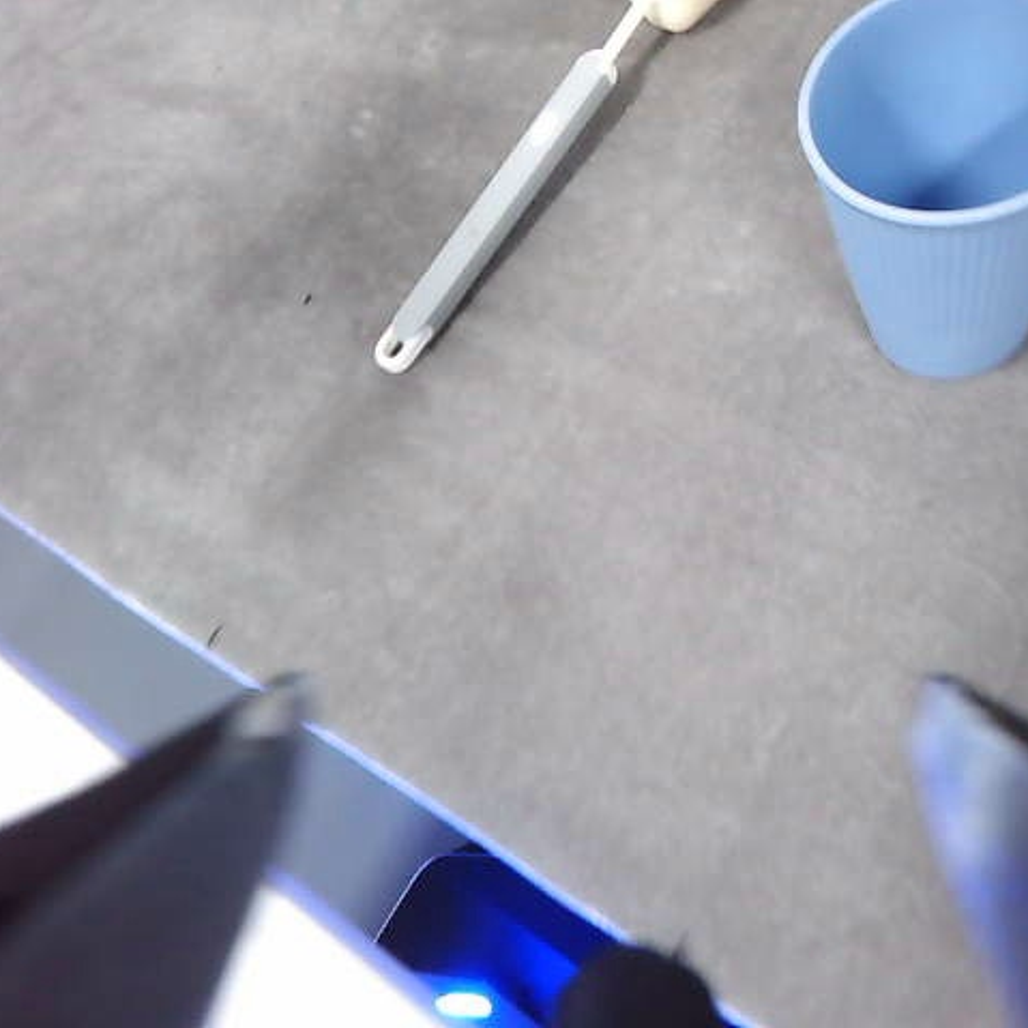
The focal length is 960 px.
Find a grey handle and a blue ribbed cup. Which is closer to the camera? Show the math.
Grey handle: at (586, 84), depth ≈ 41.6 cm
Blue ribbed cup: at (958, 116), depth ≈ 30.5 cm
Depths: 30.5 < 41.6
Closer: blue ribbed cup
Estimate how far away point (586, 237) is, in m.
0.411
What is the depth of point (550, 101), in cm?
41.8
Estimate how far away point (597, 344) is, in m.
0.389
